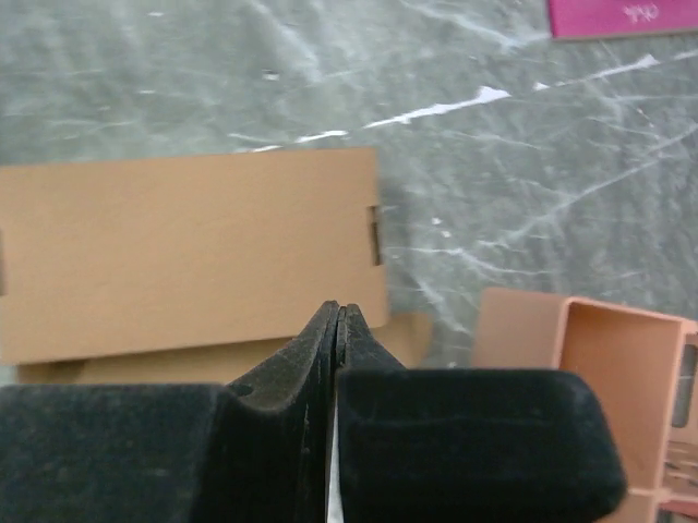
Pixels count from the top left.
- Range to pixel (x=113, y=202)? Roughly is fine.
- Its depth is about 20cm.
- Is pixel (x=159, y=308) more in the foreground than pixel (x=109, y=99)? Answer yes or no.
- yes
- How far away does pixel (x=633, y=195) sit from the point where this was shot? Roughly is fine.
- The camera is 29cm from pixel (x=633, y=195).
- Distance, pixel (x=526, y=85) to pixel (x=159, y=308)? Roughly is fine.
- Roughly 26cm.
